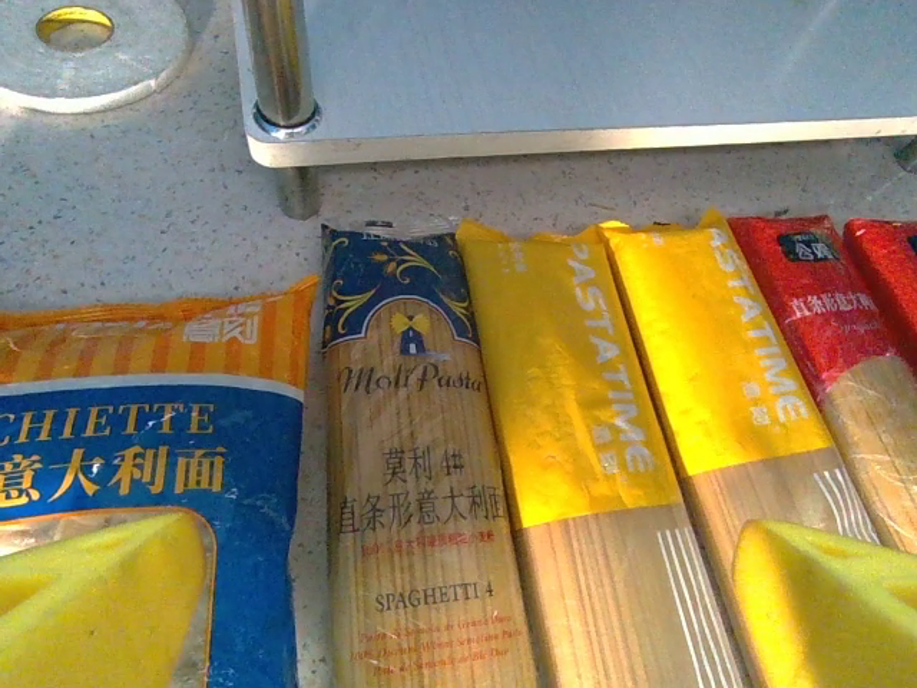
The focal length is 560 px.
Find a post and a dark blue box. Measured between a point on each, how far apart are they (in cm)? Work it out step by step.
Post: at (280, 63), depth: about 22.9 cm
Dark blue box: at (417, 489), depth: about 22.3 cm
Difference across the image: about 18.3 cm
Depth difference = 22.9 - 22.3 = 0.6 cm
Total distance = sqrt(difference across the image^2 + depth difference^2) = sqrt(18.3^2 + 0.6^2) = 18.3 cm
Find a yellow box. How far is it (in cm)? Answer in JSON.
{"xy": [586, 414], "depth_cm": 25.5}
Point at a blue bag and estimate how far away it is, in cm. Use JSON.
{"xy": [143, 445], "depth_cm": 18.7}
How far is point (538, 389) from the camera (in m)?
0.258
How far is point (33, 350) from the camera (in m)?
0.200
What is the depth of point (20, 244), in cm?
27.6
